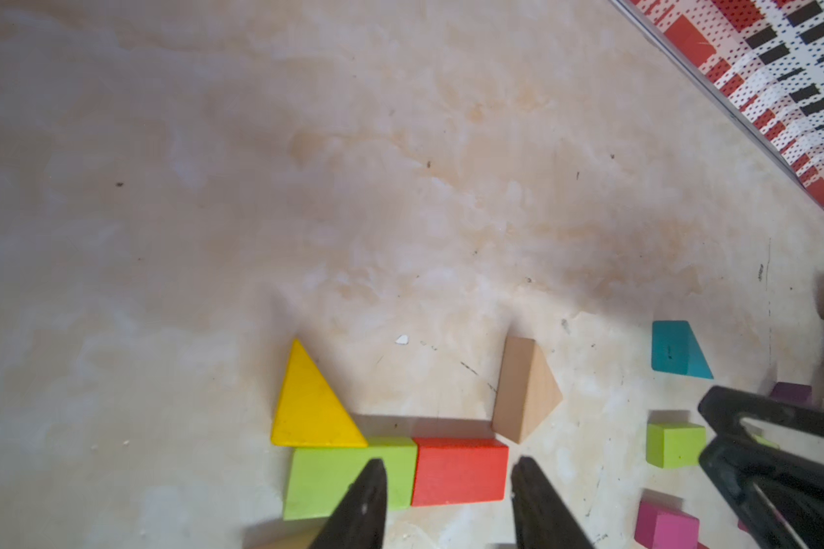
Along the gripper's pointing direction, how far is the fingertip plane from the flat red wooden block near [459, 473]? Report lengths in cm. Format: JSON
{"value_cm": 5.9}
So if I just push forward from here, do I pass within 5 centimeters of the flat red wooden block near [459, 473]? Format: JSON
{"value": false}
